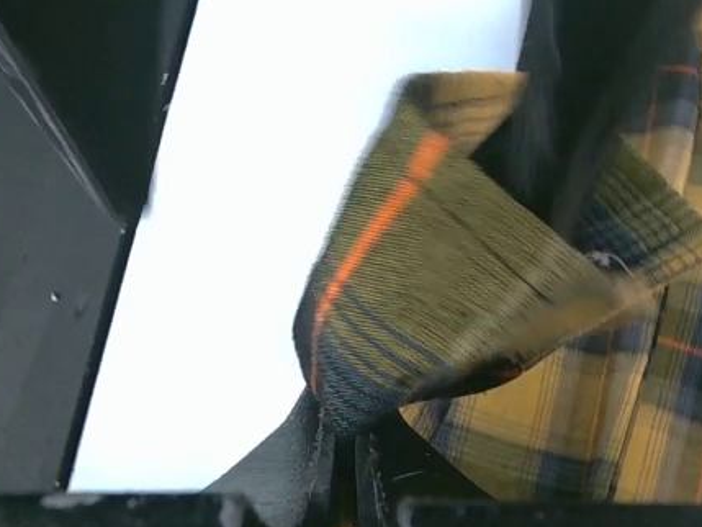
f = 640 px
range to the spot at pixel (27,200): 16 in
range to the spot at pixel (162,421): 14 in
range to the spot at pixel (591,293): 4 in
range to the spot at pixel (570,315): 4 in
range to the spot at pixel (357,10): 17 in
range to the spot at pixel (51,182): 16 in
